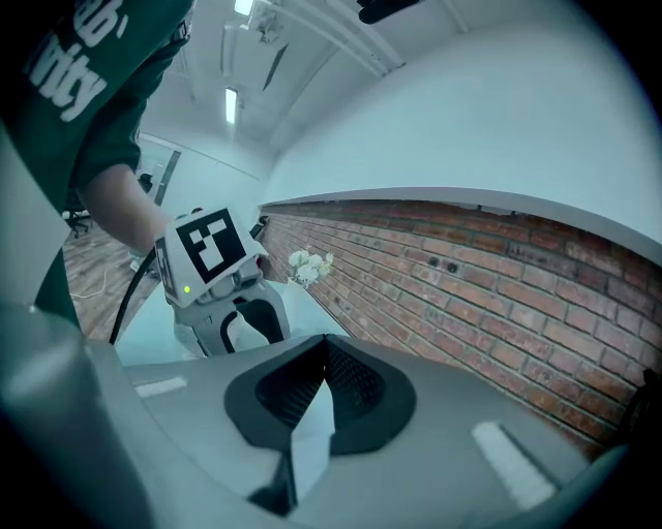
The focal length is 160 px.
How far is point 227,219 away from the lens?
12.6 centimetres

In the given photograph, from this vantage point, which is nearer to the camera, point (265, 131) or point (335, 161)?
point (335, 161)

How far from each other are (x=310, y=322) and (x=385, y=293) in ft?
1.175

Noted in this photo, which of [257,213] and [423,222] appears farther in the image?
[257,213]

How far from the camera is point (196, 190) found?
291.0 cm

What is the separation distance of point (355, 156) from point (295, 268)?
2.713ft

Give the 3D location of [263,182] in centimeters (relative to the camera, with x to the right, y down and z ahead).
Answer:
(-166.3, -197.2, 360.1)

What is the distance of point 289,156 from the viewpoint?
2559mm

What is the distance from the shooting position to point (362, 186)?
0.752 meters

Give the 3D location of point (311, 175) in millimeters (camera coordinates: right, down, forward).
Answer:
(-154, -784, 1349)

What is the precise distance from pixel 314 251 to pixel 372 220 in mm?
536

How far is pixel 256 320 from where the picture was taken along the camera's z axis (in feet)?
0.622

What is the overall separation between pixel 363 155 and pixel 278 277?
1362mm

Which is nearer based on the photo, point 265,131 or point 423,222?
point 423,222

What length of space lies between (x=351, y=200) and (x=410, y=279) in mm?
669

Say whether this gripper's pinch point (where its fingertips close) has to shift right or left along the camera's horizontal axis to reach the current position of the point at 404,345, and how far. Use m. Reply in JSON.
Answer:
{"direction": "right", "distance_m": 0.295}

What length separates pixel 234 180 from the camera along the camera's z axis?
3.286m

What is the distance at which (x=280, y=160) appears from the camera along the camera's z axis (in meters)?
3.139

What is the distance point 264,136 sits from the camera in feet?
10.137

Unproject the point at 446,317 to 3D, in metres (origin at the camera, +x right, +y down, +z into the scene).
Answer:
(0.395, 0.196, 0.436)

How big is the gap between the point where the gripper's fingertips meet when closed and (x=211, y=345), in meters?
0.112

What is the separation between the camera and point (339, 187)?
920mm

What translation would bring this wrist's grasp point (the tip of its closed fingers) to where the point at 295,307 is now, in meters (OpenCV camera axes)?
(-0.108, 0.113, 0.417)

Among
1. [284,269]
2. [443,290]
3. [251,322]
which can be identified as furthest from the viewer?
[284,269]

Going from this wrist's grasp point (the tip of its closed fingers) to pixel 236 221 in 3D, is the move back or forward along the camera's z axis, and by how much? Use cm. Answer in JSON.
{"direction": "forward", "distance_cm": 2.9}

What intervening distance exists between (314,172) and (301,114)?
6.459ft

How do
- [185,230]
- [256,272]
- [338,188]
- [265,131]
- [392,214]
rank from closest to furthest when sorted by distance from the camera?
[185,230], [256,272], [392,214], [338,188], [265,131]
